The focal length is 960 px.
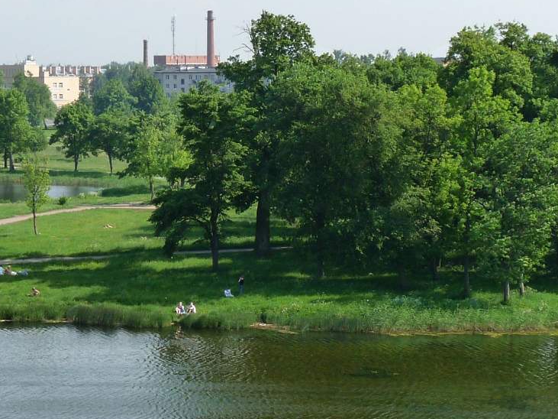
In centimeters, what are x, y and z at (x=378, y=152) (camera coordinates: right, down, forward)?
(577, -335, 5729)

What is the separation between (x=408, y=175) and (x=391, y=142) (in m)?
2.45

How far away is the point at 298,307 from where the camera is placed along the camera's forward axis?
2202 inches

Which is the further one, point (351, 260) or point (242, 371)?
point (351, 260)

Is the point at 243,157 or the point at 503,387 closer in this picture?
the point at 503,387

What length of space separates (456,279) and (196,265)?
17.2 metres

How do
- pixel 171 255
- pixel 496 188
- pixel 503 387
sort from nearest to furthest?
pixel 503 387, pixel 496 188, pixel 171 255

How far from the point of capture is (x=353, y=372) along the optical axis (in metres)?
47.0

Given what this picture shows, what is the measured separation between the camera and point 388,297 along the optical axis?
5751cm

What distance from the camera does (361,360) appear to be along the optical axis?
49080 mm

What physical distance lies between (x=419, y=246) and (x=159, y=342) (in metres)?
16.4

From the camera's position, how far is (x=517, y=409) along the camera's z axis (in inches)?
1678

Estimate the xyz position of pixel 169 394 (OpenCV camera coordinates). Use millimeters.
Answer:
(-4897, 8203, 42877)

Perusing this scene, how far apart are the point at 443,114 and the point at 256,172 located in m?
12.4

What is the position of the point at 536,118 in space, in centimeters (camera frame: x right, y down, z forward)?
(1537, -552, 5969)

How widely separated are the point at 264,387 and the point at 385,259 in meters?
16.5

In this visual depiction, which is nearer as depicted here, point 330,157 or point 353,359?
point 353,359

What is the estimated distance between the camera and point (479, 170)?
5881cm

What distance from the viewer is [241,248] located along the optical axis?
238 ft

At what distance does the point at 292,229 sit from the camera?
246ft

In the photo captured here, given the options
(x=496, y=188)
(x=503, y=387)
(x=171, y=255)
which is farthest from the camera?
(x=171, y=255)

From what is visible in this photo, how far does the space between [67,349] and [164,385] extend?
793cm

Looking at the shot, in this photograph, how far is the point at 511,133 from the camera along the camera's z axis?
5689cm
